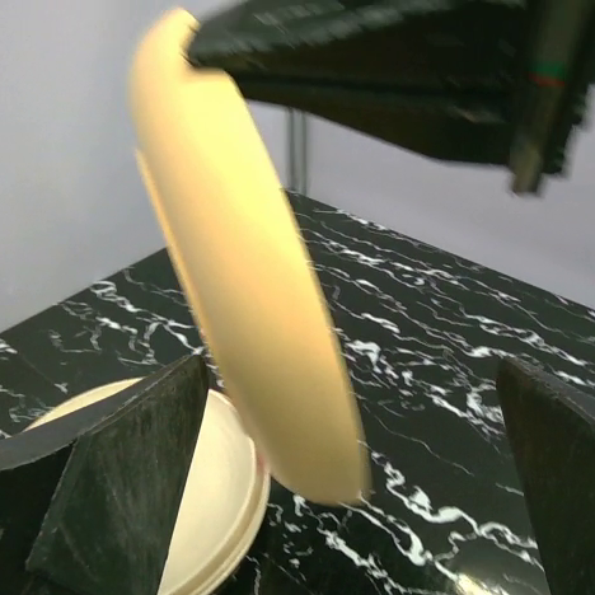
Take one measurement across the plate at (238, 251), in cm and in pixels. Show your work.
True size ≈ 15.2 cm
Edges: (153, 27), (334, 504)
Size in the image = √((334 - 153)² + (504 - 27)²) = 510 px
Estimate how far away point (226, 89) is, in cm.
12.3
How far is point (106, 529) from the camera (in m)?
0.089
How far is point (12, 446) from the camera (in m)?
0.081
